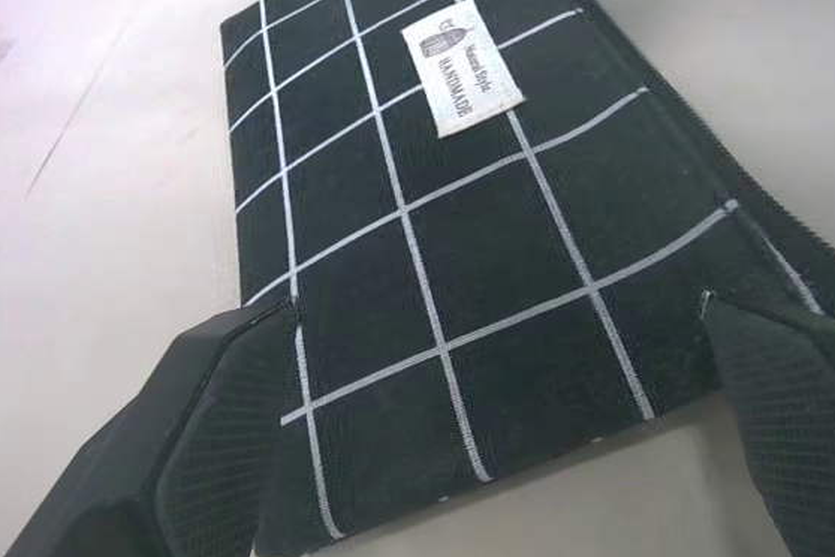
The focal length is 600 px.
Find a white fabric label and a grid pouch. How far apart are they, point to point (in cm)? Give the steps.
White fabric label: at (463, 68), depth ≈ 16.5 cm
Grid pouch: at (466, 255), depth ≈ 13.4 cm
Gap in the image plane ≈ 5.4 cm
Depth gap = 16.5 − 13.4 = 3.1 cm
Straight-line distance = √(gap in the image plane² + depth gap²) = √(5.4² + 3.1²) = 6.2 cm
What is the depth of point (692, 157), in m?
0.121
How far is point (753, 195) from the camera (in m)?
0.115
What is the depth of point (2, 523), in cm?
17.4
